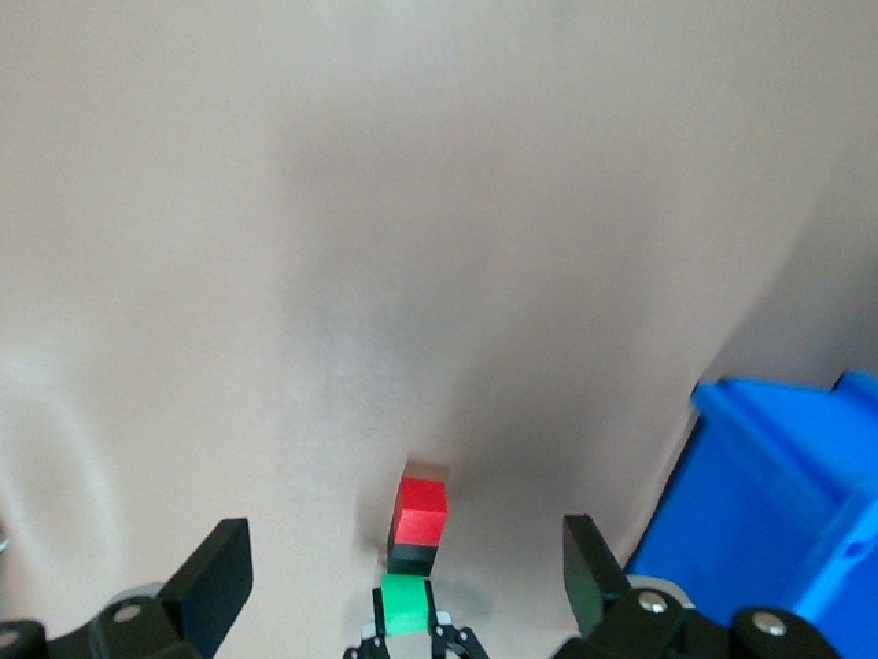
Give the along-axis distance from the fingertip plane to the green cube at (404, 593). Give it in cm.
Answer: Approximately 25.0cm.
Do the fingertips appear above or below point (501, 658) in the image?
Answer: In the image, the fingertips are above point (501, 658).
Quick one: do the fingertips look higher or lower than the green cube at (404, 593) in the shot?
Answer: In the shot, the fingertips appear higher than the green cube at (404, 593).
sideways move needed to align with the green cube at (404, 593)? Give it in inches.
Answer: Should be 0.7in to the left.
